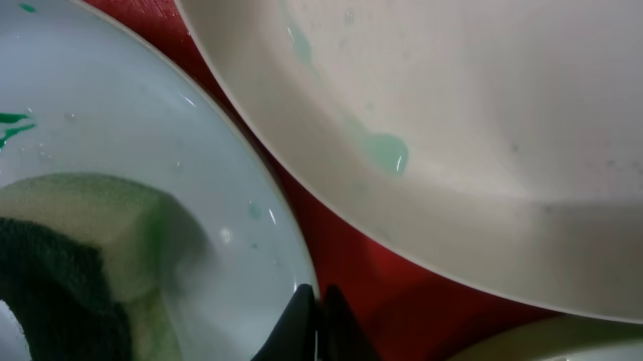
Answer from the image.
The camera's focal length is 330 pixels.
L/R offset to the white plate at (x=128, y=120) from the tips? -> left: 6 centimeters
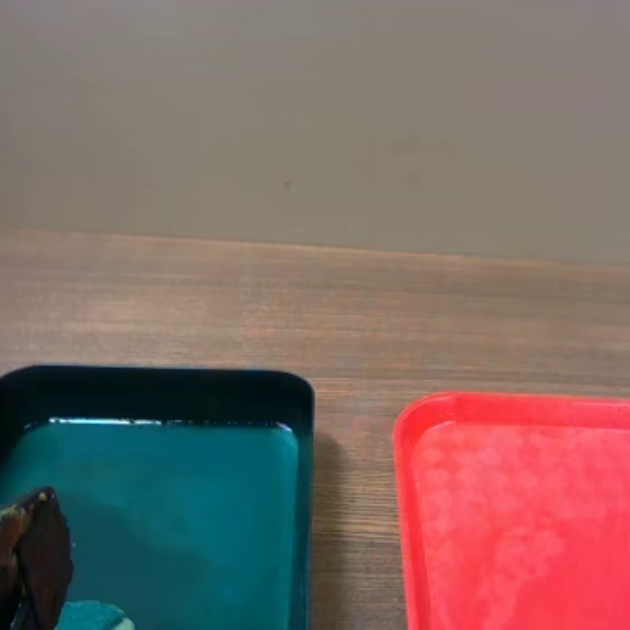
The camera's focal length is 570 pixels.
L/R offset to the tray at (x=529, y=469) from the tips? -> right: 11 centimeters
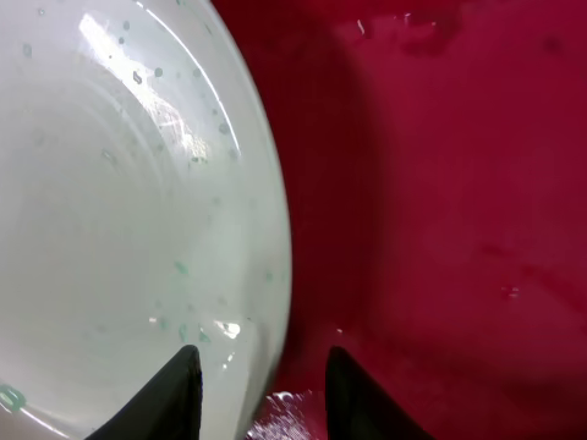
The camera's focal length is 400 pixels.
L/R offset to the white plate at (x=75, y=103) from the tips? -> left: 6 centimeters
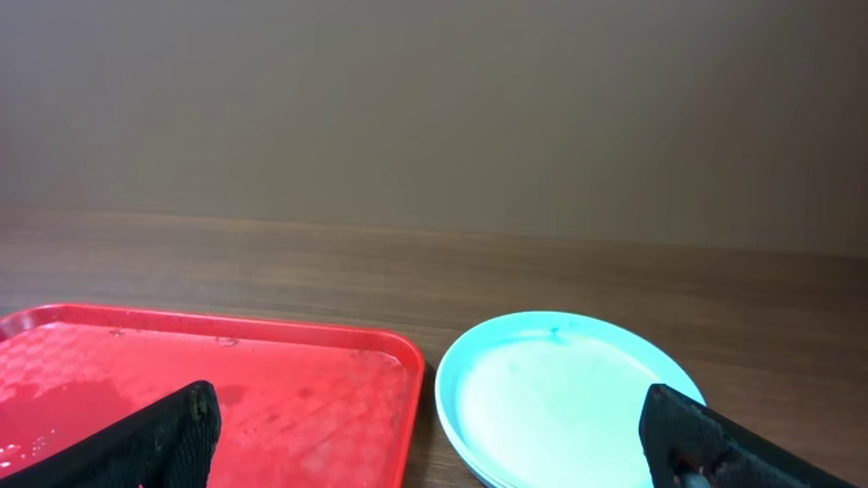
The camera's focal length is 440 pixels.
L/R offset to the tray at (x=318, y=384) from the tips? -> left: 9 centimeters
